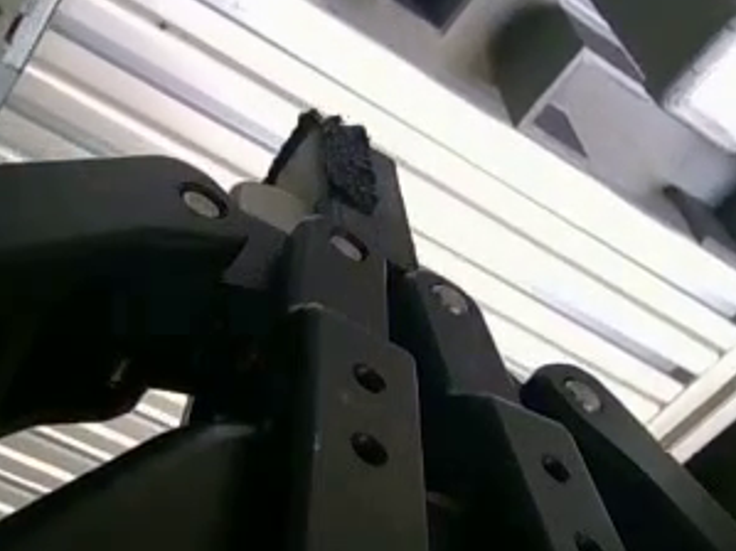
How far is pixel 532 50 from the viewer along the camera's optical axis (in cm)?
35.5

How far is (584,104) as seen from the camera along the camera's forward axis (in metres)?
0.384

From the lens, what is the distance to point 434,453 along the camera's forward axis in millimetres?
103

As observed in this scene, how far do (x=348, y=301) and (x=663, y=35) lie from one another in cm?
17.1

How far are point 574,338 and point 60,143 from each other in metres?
0.248

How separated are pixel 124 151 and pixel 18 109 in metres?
0.044

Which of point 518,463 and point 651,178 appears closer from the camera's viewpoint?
point 518,463

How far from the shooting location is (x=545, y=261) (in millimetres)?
435

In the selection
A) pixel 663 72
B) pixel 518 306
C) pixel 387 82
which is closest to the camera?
pixel 663 72

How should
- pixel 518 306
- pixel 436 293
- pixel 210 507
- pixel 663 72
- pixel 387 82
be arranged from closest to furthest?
pixel 210 507
pixel 436 293
pixel 663 72
pixel 387 82
pixel 518 306

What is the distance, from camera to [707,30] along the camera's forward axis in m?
0.228

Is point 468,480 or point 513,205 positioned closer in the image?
point 468,480

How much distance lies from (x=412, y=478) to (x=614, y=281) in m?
0.378

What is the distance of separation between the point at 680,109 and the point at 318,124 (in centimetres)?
11.3

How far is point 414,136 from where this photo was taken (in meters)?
0.393

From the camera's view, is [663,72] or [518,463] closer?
[518,463]

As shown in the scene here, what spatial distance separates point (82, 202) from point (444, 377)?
4.3 centimetres

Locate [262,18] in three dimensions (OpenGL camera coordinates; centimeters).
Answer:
(-4.0, 9.7, -35.9)

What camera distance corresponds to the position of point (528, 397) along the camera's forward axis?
4.54 inches

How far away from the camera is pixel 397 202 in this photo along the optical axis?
0.146 m

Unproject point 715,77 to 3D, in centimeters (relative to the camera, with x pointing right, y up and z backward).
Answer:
(8.0, 4.6, -22.7)

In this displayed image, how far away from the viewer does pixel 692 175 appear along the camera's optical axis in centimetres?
40.6

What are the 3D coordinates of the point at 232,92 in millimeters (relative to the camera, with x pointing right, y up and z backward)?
(-53, 72, -376)
